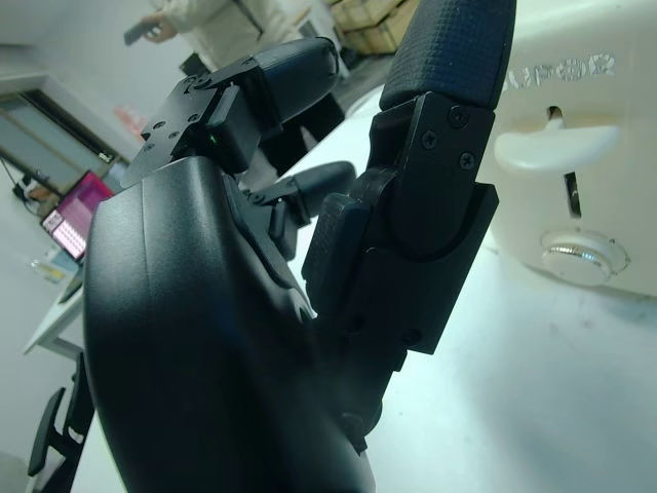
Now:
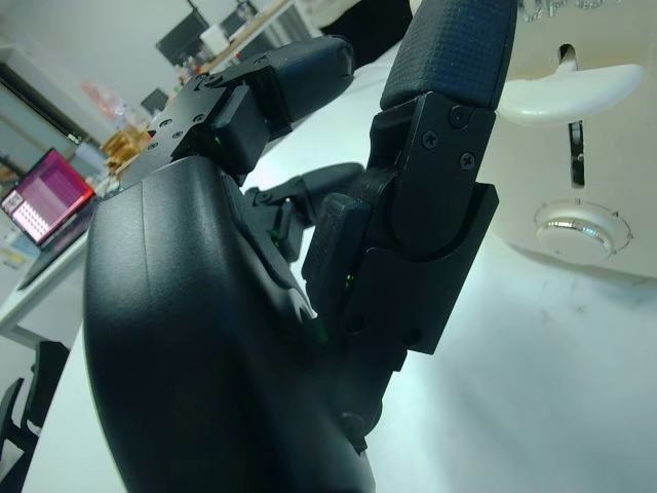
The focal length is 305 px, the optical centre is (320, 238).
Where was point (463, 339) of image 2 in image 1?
[479, 353]
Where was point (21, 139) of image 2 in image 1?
[57, 160]
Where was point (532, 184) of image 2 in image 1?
[535, 213]
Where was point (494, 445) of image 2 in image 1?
[508, 451]
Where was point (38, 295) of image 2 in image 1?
[77, 308]
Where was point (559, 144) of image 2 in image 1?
[555, 185]
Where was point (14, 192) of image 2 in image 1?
[54, 212]
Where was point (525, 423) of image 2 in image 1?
[536, 432]
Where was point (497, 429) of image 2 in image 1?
[511, 437]
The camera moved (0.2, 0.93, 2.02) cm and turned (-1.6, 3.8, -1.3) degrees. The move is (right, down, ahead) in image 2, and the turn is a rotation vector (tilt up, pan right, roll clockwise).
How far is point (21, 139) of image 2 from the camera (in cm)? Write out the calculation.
Same point in image 1: (57, 160)
Lens distortion: too large to triangulate
Depth by eye ~ 243.5 cm
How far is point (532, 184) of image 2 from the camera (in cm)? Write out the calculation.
Same point in image 1: (535, 213)
Lens distortion: small
With the camera's turn undone = (535, 213) rotated by (1.6, -3.8, 1.3) degrees = (507, 210)
Disparity in y = 210 - 184 = 26 px
Pixels from centre = 210 - 238 = -28 px
Depth = (focal length * move down - pixels from centre * move ahead) / disparity = (305 * 0.93 - (-28) * 2.02) / 26 = (283.65 - (-56.56)) / 26 = 340.21 / 26 = 13.1 cm
